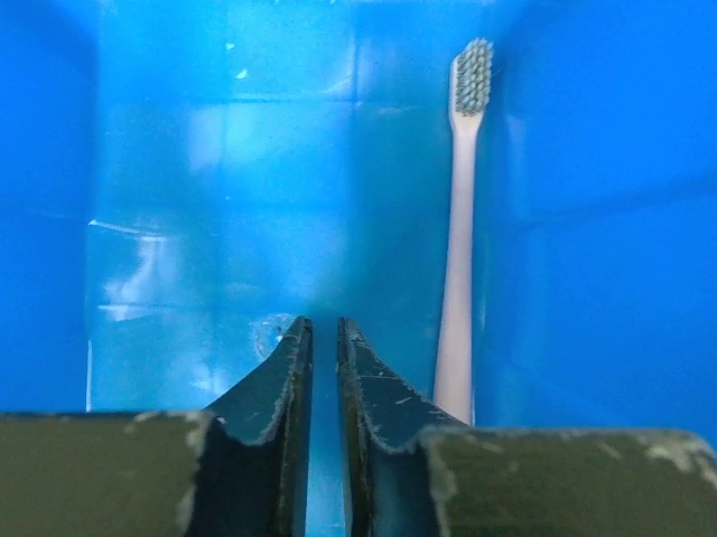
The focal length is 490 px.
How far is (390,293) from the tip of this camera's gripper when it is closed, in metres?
0.024

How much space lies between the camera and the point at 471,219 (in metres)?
0.152

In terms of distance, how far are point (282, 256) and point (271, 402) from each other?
0.253 feet

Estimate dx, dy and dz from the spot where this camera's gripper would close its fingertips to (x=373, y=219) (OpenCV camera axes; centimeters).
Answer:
(1.5, -3.5, 0.7)

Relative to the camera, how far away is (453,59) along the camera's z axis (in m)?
0.154

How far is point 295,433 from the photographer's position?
3.59 inches

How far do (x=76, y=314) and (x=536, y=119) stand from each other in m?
0.148

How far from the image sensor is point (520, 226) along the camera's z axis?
0.132 meters

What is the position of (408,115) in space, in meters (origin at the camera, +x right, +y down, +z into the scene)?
(0.015, -0.049, 0.155)

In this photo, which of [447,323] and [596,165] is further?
[447,323]

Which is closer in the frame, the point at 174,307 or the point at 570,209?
the point at 570,209

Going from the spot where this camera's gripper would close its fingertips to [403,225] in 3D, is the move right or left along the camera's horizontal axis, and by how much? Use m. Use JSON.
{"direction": "right", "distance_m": 0.025}

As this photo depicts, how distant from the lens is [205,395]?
15.5cm

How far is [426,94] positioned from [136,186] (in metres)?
0.099

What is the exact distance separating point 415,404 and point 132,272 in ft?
0.368

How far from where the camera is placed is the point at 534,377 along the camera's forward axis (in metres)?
0.122

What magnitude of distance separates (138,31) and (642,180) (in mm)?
153

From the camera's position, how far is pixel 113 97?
0.506 ft

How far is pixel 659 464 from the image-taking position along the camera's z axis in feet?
0.108

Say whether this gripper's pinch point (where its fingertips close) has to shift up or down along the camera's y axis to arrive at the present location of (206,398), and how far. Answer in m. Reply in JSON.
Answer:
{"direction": "down", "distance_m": 0.024}

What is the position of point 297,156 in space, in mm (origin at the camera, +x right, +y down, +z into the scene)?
(-20, -36, 155)

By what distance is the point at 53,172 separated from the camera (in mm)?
137

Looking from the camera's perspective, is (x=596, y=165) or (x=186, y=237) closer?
(x=596, y=165)

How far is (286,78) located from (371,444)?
127mm

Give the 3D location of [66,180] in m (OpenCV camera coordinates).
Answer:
(-0.090, -0.027, 0.143)
